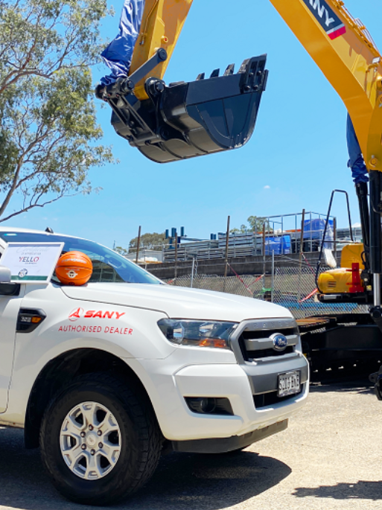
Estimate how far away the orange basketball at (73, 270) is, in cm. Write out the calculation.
Opposite edges: (55, 268), (92, 268)
Actual span ≈ 27.7 cm
Apparent span = 92 - 55 = 37 px
Focal length ≈ 690 px
Distance = focal length · actual span / apparent span = 690 · 27.7 / 37 = 516.6 cm
